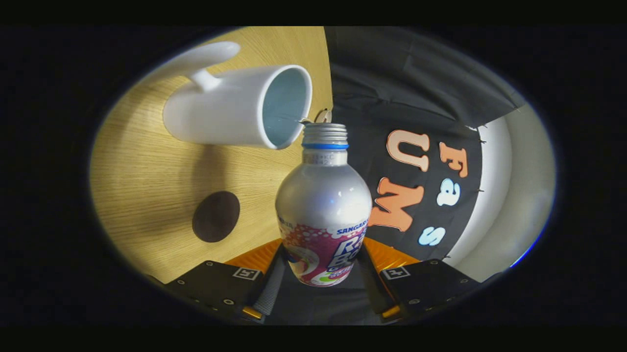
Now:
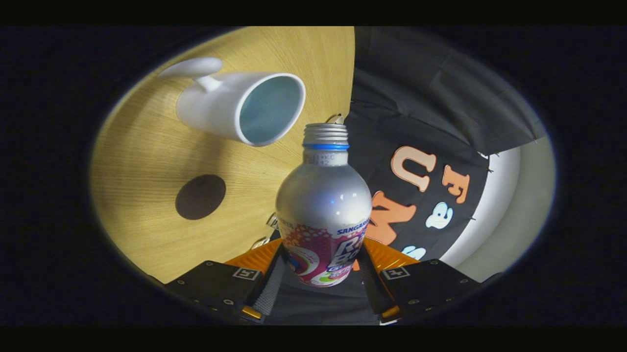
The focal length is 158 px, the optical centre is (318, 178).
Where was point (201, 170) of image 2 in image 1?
[210, 189]
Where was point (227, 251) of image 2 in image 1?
hidden
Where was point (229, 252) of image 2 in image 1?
hidden
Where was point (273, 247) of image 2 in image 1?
on the gripper
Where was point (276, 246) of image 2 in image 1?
on the gripper
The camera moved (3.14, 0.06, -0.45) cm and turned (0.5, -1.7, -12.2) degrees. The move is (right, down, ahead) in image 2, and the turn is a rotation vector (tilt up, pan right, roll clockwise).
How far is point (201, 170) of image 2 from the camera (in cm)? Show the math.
In image 1: (210, 189)
Lens distortion: too large to triangulate
Depth ≈ 17.9 cm
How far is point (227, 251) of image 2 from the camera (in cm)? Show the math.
In image 1: hidden, so can't triangulate
Depth ≈ 32.4 cm
